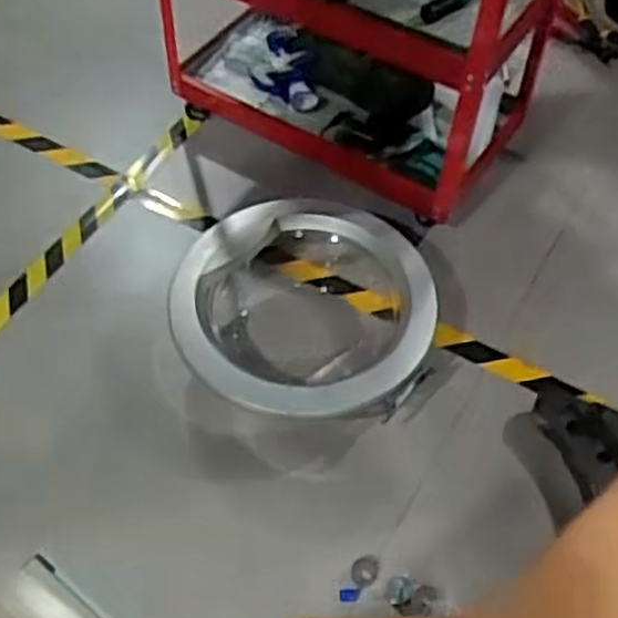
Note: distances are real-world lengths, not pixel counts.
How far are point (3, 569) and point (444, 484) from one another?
0.692m

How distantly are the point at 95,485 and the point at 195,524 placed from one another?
6.51 inches

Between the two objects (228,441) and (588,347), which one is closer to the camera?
(228,441)

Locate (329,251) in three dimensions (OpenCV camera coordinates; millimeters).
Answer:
(38, -105, 1606)

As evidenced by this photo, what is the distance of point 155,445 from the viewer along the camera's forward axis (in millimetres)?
1376

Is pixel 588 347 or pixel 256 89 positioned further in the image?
pixel 256 89

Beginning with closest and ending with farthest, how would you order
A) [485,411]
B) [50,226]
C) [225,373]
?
[225,373]
[485,411]
[50,226]

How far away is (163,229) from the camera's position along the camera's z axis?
170.1 cm

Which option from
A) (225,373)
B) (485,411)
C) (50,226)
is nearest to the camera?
(225,373)

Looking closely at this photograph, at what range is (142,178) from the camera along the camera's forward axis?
1736mm

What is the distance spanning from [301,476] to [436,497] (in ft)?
0.732

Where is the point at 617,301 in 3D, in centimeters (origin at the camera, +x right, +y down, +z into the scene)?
(56.2, -1.3, 158.8)

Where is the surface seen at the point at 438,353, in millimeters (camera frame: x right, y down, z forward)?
(216, 75, 1460)

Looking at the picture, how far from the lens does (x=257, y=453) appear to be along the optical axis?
55.23 inches

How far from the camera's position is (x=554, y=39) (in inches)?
73.05

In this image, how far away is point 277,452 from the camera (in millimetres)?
1403

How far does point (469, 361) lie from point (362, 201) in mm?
390

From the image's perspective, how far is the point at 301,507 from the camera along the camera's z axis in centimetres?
139.0

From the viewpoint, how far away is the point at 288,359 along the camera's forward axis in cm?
149.2

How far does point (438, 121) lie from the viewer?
5.602 feet

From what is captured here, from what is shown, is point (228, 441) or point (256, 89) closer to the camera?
point (228, 441)

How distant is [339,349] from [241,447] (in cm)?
25.6

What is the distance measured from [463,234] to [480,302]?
0.141 m
